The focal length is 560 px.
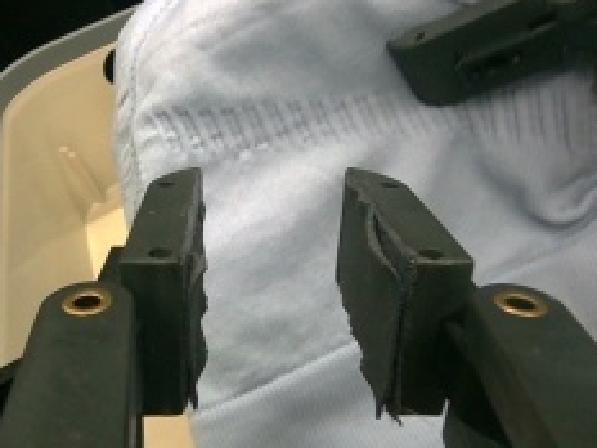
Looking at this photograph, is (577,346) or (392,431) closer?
(577,346)

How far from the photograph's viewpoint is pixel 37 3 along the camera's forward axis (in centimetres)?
152.6

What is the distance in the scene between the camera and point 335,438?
0.15 metres

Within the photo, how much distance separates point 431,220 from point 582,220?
96 mm

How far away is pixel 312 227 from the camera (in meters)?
0.16

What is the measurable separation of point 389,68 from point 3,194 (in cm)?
14.5

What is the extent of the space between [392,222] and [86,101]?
0.781 ft

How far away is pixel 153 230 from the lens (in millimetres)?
84

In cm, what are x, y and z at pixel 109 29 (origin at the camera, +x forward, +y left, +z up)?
(27.2, 9.5, 9.8)

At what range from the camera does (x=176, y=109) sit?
0.16 meters

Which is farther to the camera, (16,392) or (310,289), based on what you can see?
(310,289)

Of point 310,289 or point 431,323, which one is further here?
point 310,289

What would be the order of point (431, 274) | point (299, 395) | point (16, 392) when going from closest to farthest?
point (16, 392) < point (431, 274) < point (299, 395)

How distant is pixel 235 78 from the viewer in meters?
0.16

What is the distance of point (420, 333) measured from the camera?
81 mm

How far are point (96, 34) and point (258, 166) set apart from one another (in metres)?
0.16

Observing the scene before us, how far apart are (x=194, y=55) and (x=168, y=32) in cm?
1.4

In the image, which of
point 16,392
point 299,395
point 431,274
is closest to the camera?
point 16,392

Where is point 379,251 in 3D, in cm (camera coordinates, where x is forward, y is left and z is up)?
(8.9, -1.2, -0.4)

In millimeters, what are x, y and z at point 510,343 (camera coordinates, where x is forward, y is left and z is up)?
(68, -25, -14)

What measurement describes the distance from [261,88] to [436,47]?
4.9 centimetres

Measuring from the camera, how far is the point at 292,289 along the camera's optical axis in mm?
158

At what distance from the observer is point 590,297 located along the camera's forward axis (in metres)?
0.15
